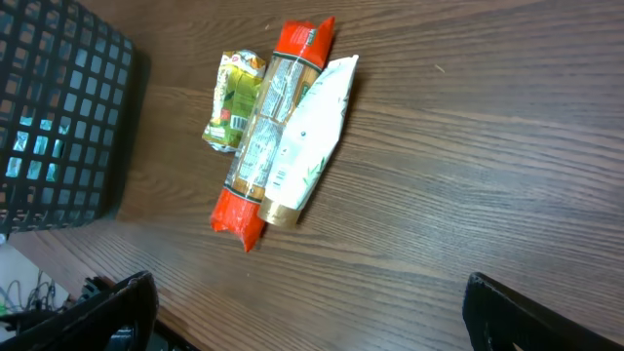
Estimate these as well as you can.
In your own frame, how far and which ways do you need to move to touch the long packet at (299, 54)? A rough figure will do. 14 mm to the left, 44 mm up, 340 mm forward
